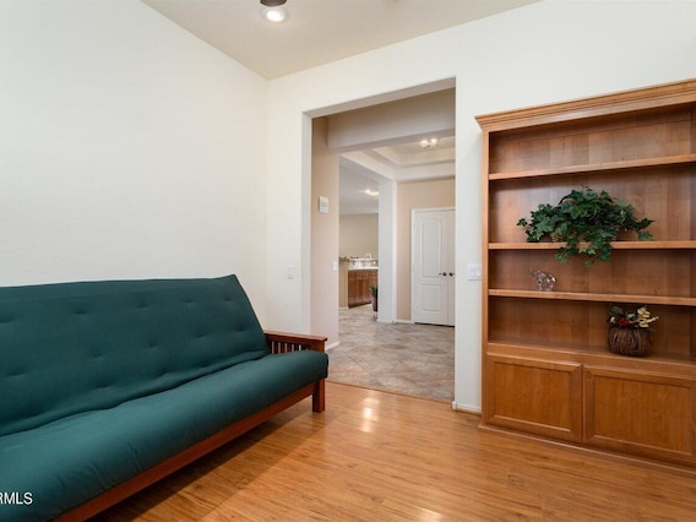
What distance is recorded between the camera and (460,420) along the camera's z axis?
269cm

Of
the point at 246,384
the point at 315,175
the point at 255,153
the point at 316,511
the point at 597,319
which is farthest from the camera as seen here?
the point at 315,175

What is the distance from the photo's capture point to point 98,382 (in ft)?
6.06

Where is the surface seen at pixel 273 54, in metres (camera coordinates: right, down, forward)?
(-0.66, -1.83, 3.27)

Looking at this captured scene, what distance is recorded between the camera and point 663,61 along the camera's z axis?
2332mm

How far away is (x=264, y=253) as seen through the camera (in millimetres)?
3712

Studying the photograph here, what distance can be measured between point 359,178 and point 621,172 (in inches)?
203

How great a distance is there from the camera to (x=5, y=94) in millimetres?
1891

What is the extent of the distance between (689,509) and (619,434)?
0.44 metres

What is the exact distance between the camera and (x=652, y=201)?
235 centimetres

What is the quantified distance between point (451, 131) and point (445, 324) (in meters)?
3.67

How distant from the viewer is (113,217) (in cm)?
239

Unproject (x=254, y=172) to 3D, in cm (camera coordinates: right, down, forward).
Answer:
(-91, -86, 357)

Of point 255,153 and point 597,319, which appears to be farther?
point 255,153

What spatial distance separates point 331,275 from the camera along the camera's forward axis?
15.9 ft

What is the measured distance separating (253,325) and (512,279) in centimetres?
196

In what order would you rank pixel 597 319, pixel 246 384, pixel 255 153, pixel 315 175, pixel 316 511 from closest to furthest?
pixel 316 511 → pixel 246 384 → pixel 597 319 → pixel 255 153 → pixel 315 175

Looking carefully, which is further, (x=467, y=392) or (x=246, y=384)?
(x=467, y=392)

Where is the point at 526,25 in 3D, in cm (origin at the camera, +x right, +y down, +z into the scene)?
(126, -167, 267)

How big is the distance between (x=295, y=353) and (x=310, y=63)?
2.61 meters

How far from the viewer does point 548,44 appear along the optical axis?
2.60 metres

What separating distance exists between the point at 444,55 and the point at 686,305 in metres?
2.33

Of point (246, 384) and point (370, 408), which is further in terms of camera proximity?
point (370, 408)
